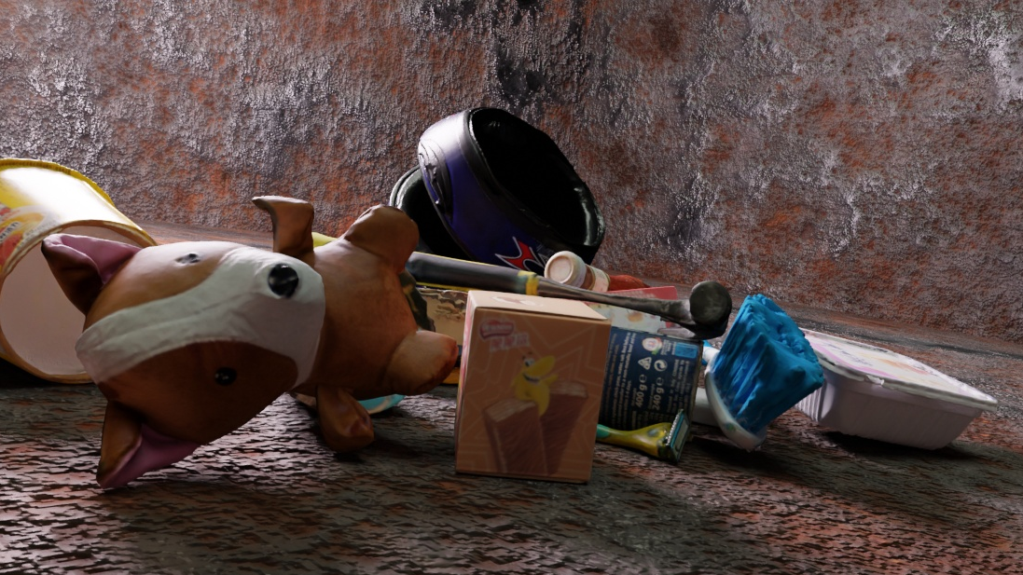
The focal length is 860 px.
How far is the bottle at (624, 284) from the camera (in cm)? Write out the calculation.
Edge pixels: (551, 257), (677, 298)
Physical size ~ 12.1 cm
Size in the image = sqrt((677 - 551)**2 + (298 - 257)**2) = 133 px
Depth = focal length * physical size / size in the image = 860 * 12.1 / 133 = 78.2 cm
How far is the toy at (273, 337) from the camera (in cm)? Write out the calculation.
Edge pixels: (105, 410), (457, 347)
Physical size ~ 18.6 cm
Size in the image = sqrt((457 - 105)**2 + (410 - 347)**2) = 358 px
Depth = focal length * physical size / size in the image = 860 * 18.6 / 358 = 44.7 cm
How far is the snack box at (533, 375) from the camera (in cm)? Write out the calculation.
Edge pixels: (540, 296), (522, 478)
Physical size ~ 10.9 cm
Size in the image = sqrt((540 - 522)**2 + (478 - 296)**2) = 183 px
Depth = focal length * physical size / size in the image = 860 * 10.9 / 183 = 51.2 cm
